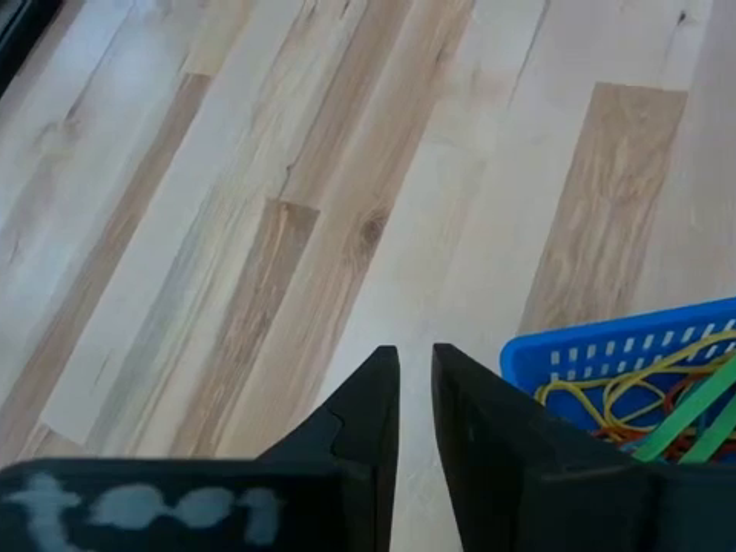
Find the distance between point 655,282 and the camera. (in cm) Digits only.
23
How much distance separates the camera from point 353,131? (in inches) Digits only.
13
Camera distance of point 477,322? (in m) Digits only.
0.25
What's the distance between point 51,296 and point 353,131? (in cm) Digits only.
24
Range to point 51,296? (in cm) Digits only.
35
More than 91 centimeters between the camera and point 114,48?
no
